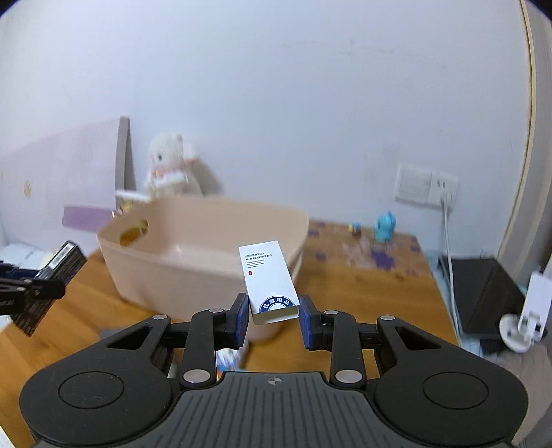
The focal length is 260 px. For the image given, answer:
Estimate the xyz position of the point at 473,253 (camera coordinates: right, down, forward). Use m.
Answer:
(0.593, 0.035, 0.603)

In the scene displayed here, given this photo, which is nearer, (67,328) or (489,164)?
(67,328)

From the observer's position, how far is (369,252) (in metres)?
0.537

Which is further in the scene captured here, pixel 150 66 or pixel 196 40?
pixel 150 66

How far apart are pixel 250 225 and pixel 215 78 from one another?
16.66 inches

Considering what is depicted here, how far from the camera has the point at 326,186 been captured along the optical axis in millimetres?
632

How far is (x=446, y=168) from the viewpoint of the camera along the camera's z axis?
1.736 feet

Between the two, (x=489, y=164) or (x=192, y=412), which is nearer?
(x=192, y=412)

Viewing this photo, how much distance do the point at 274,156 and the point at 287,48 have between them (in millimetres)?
287

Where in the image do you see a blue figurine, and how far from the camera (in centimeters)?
[385, 225], 56.1 centimeters

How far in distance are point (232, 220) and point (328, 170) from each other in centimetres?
29.5

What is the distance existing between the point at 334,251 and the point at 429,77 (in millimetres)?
486

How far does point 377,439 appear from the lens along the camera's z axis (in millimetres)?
35

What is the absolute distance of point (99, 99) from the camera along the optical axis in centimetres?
63.3

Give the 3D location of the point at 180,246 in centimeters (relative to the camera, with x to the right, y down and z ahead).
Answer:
(-19.4, 1.0, 50.5)

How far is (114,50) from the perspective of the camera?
53.8 centimetres

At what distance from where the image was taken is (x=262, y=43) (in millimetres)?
490

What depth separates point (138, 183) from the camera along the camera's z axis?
0.752 m
